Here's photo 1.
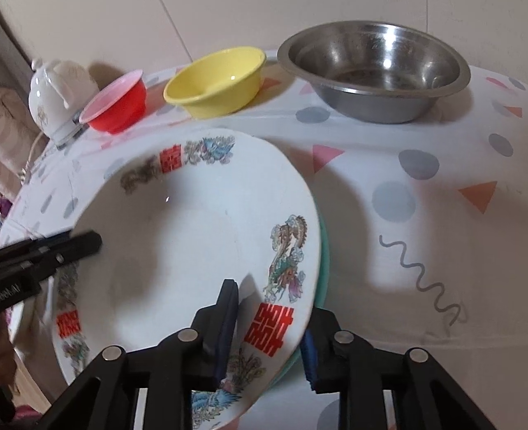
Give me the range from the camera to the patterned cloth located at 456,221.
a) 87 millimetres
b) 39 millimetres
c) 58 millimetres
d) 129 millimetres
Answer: d) 129 millimetres
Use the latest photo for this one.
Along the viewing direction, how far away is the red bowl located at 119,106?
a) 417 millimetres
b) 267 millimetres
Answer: b) 267 millimetres
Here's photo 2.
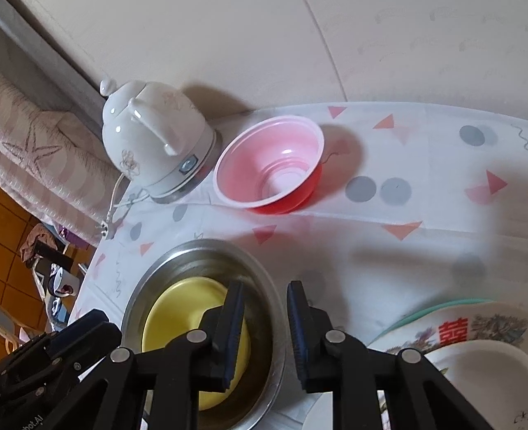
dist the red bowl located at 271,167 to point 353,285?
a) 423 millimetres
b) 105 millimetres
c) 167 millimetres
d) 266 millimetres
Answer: c) 167 millimetres
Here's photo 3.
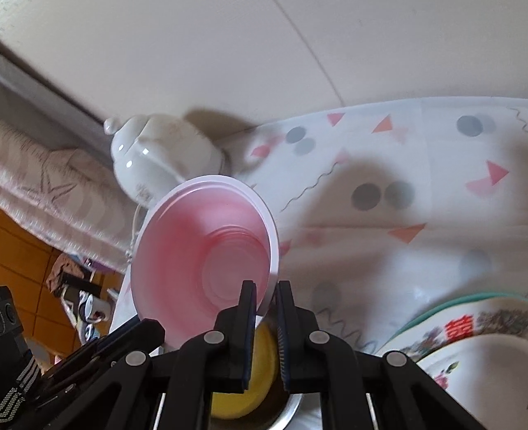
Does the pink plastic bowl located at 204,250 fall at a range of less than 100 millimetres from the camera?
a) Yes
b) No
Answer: b) No
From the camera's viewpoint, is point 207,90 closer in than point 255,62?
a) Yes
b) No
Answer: b) No
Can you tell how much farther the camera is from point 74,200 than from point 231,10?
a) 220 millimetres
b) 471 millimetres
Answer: a) 220 millimetres
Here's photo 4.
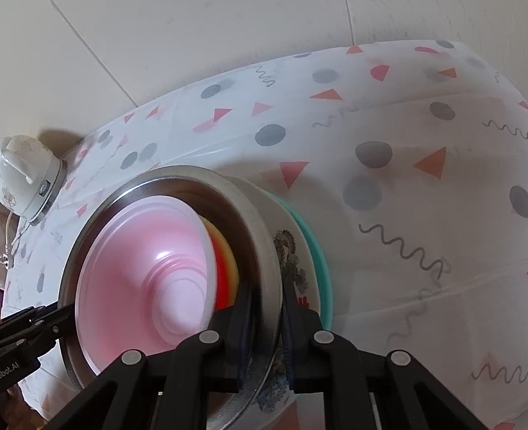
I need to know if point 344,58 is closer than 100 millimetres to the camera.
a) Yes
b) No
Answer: b) No
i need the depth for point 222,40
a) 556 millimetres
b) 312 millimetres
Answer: b) 312 millimetres
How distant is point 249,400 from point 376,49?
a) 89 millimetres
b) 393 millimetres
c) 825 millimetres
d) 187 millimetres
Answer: b) 393 millimetres
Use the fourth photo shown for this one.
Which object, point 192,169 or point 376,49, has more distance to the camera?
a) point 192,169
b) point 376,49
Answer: b) point 376,49
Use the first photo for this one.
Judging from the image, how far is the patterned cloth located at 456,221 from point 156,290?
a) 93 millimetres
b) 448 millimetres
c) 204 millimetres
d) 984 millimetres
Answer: c) 204 millimetres
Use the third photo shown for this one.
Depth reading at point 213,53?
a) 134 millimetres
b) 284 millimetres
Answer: b) 284 millimetres
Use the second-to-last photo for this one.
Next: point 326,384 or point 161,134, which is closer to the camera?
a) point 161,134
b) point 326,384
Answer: b) point 326,384
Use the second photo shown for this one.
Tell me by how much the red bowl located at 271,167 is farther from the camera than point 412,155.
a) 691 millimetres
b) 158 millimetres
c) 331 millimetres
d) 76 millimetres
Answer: d) 76 millimetres
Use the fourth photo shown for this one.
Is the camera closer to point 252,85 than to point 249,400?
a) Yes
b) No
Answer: b) No
